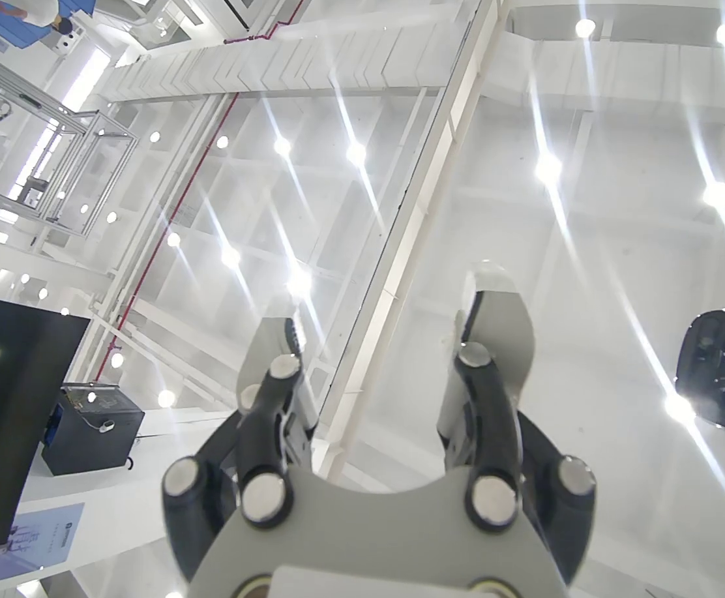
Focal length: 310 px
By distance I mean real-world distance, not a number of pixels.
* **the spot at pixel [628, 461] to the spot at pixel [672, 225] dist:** 1.82 meters
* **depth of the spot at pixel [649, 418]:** 2.08 meters
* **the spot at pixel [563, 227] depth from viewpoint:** 2.66 meters
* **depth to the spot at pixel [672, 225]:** 2.29 meters
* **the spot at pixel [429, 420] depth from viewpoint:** 2.67 meters
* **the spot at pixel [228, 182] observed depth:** 4.59 meters
